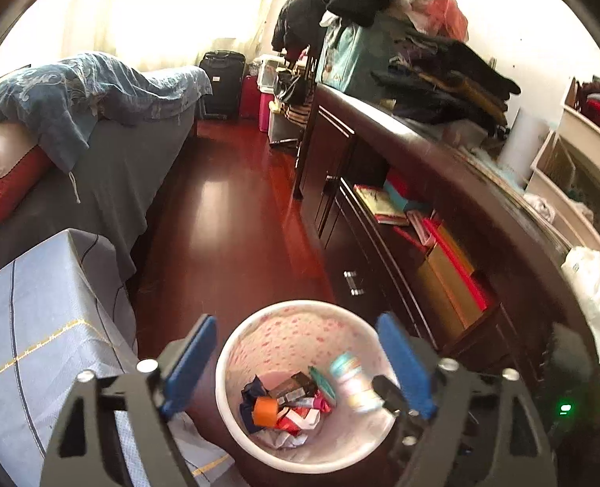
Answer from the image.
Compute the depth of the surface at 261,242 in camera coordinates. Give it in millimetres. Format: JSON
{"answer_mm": 1020}
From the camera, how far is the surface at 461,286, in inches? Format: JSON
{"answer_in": 17.6}
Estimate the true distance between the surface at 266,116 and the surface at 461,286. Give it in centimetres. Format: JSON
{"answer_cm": 207.7}
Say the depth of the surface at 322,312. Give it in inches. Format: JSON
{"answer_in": 12.6}
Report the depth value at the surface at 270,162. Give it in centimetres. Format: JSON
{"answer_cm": 160.1}
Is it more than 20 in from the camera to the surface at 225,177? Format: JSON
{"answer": true}
